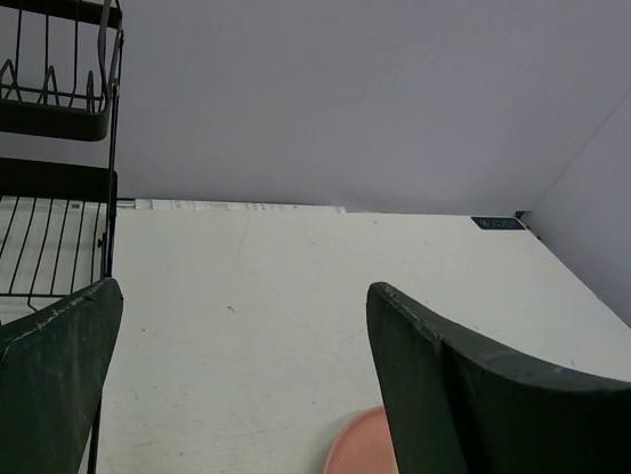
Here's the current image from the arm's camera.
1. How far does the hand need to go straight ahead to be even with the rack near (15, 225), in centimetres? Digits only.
25
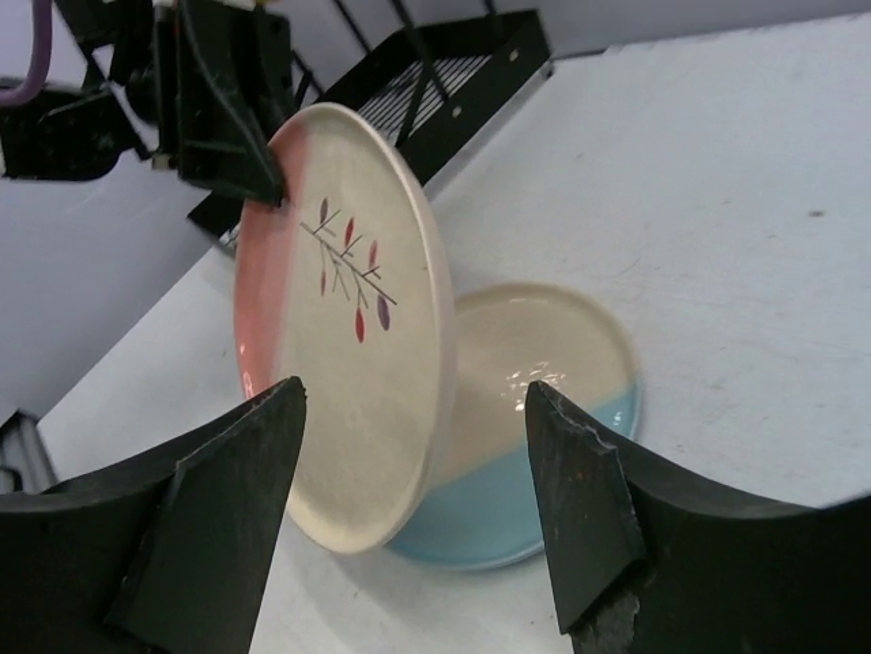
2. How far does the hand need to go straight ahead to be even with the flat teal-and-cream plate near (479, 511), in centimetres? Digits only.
3
